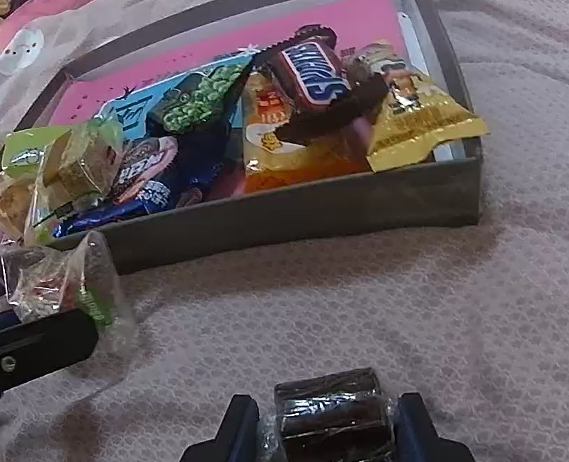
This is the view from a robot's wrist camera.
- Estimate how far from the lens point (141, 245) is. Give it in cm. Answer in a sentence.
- Measured from the camera, point (141, 245) is 16.8 centimetres away.
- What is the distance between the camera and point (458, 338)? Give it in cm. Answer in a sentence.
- The camera sees point (458, 338) at a depth of 12.0 centimetres.
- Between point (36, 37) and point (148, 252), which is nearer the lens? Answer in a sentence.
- Looking at point (148, 252) and point (36, 37), what sits nearer the lens is point (148, 252).
